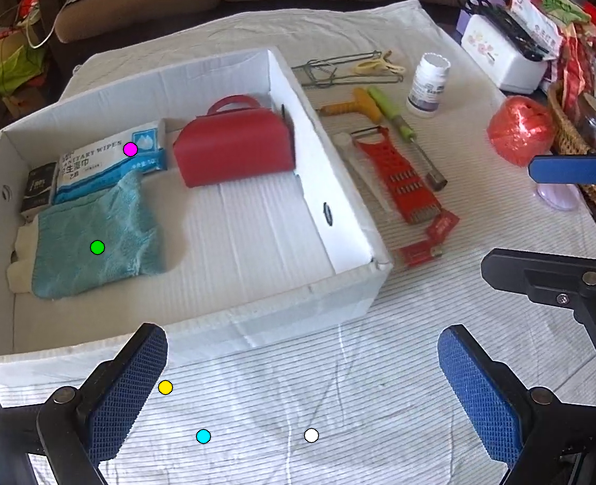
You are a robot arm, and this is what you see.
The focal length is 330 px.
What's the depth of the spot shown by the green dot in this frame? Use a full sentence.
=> The photo places the spot shown by the green dot at a depth of 31.1 centimeters.
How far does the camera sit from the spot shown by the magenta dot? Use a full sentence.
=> From where the picture was taken, the spot shown by the magenta dot is about 35.4 centimeters away.
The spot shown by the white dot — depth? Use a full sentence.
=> In this image, the depth of the spot shown by the white dot is roughly 24.8 centimeters.
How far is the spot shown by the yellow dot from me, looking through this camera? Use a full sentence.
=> The estimated depth of the spot shown by the yellow dot from the camera is 26.2 centimeters.
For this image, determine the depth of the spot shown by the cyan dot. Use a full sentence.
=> In this image, the depth of the spot shown by the cyan dot is roughly 24.2 centimeters.
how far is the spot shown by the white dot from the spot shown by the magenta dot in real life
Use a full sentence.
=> The distance of the spot shown by the magenta dot from the spot shown by the white dot is about 36.7 centimeters.
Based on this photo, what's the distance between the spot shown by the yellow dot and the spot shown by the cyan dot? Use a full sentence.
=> The distance of the spot shown by the yellow dot from the spot shown by the cyan dot is about 5.6 centimeters.
